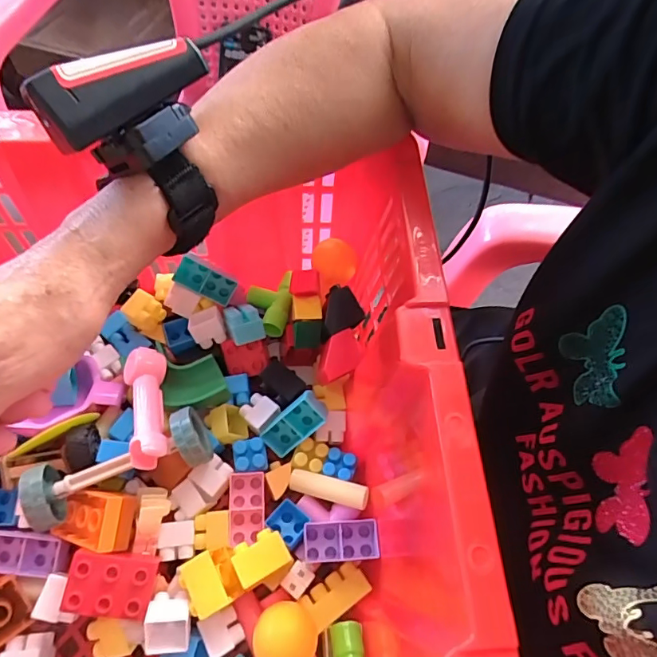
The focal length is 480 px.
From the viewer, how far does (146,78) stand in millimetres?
201

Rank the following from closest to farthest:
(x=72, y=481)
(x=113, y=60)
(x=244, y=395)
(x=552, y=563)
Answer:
1. (x=113, y=60)
2. (x=552, y=563)
3. (x=72, y=481)
4. (x=244, y=395)

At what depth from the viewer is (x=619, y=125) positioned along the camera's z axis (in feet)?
0.693

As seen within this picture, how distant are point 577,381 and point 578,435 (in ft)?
0.100

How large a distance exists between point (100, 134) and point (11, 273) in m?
0.067

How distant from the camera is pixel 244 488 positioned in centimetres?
34.1

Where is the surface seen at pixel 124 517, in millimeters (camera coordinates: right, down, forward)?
(-126, 117, 295)

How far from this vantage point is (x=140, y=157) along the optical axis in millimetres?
202

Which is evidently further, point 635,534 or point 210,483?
point 210,483

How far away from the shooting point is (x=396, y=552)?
1.037ft

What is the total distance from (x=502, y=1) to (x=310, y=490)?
310mm

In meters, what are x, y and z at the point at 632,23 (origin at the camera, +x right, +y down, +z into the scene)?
(0.126, -0.126, 0.197)

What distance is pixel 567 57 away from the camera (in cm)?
21.6

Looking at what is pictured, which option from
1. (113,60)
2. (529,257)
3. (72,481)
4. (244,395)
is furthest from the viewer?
(529,257)

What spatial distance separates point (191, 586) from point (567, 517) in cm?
22.0

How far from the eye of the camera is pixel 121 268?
214mm

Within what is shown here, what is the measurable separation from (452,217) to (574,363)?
943 mm

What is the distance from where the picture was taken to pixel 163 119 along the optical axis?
205 millimetres

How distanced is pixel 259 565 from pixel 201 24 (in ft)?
2.429

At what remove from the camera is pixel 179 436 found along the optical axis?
30.3cm

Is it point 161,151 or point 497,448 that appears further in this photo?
point 497,448

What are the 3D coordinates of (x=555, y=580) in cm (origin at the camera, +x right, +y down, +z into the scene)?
(11.6, 12.9, 24.5)

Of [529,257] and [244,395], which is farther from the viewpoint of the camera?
[529,257]
